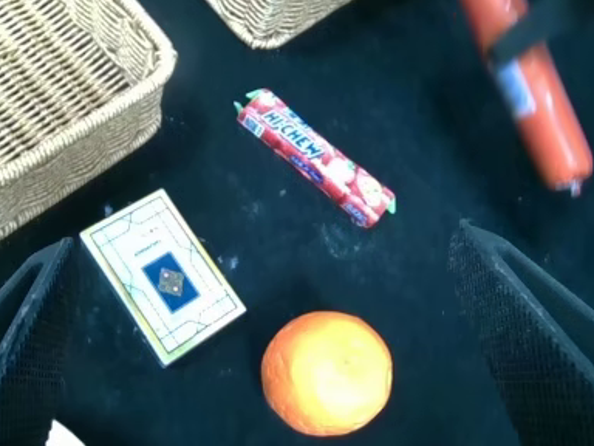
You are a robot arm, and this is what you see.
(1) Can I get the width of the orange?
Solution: Roughly 7 centimeters
